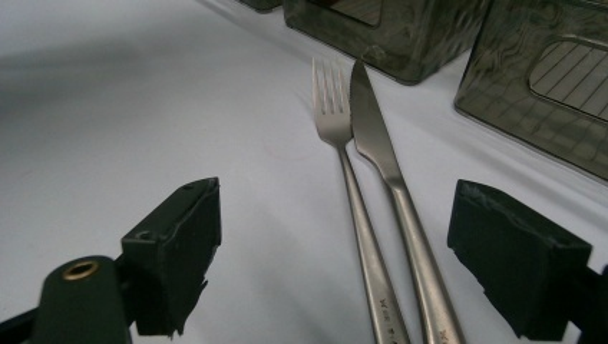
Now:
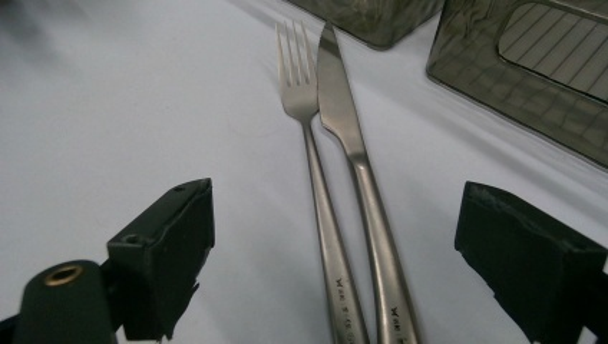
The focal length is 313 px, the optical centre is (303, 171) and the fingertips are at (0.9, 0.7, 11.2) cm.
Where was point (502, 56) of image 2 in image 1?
[532, 89]
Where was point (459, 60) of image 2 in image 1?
[487, 95]
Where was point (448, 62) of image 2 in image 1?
[475, 96]
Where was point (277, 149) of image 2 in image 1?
[313, 172]
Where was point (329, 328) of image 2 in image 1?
out of view
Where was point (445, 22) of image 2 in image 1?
[475, 58]
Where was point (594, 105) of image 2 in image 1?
out of view
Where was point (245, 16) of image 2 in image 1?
[281, 52]
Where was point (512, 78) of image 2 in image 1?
[541, 111]
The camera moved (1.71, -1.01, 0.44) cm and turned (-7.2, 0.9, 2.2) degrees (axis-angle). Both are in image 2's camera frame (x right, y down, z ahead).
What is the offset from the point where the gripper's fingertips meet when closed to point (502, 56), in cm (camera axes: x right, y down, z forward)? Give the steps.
Same point in image 1: (532, 89)
Lens distortion: small
Without the rotation = (532, 89) rotated by (7.2, -0.9, -2.2) degrees = (530, 37)
Parallax in x = 530 - 502 = 28 px
Pixels from centre = 530 - 303 = 227 px
Depth = (focal length · move right - pixels from centre · move ahead) / parallax = (313 · 1.71 - 227 · 0.44) / 28 = (535.23 - 99.88) / 28 = 435.35 / 28 = 15.5 cm
Right of the camera ≈ 10.0 cm
Down from the camera ≈ -5.8 cm
Offset = (right, down, depth) - fingertips = (10.0, -5.8, 15.5) - (0.9, 0.7, 11.2) = (9.1, -6.5, 4.3) cm
Between the fingers? no
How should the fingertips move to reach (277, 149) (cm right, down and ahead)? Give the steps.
Same point in image 1: (313, 172)
Lens distortion: small
Without the rotation = (313, 172) rotated by (7.2, -0.9, -2.2) degrees = (307, 132)
Parallax in x = 307 - 277 = 30 px
Pixels from centre = 307 - 303 = 4 px
Depth = (focal length · move right - pixels from centre · move ahead) / parallax = (313 · 1.71 - 4 · 0.44) / 30 = (535.23 - 1.76) / 30 = 533.47 / 30 = 17.8 cm
Right of the camera = (x - centre x) · depth / focal length = (277 - 303) · 17.8 / 313 = -1.5 cm
Down from the camera = (y - centre y) · depth / focal length = (149 - 171) · 17.8 / 313 = -1.3 cm
Offset = (right, down, depth) - fingertips = (-1.5, -1.3, 17.8) - (0.9, 0.7, 11.2) = (-2.4, -2.0, 6.6) cm
Between the fingers? no
